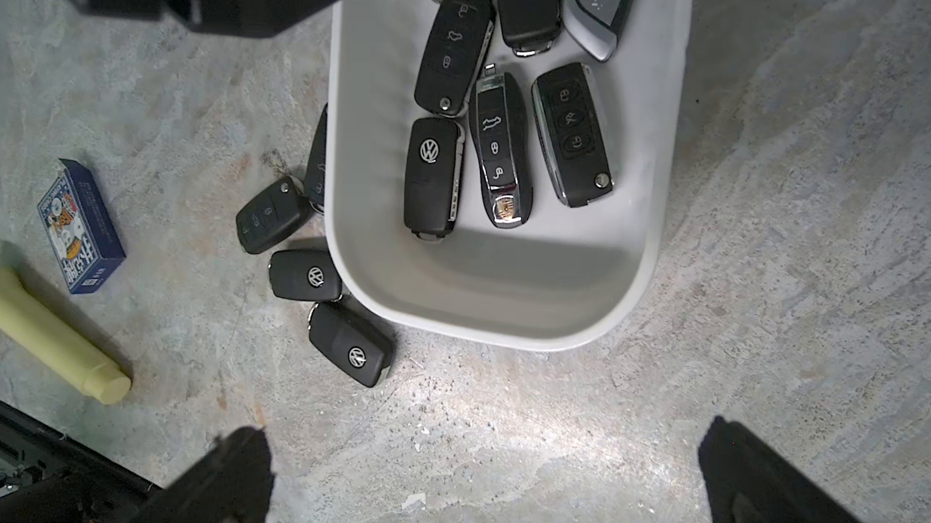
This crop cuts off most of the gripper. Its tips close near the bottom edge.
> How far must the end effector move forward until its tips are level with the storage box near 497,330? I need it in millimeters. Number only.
105
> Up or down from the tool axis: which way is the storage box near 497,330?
down
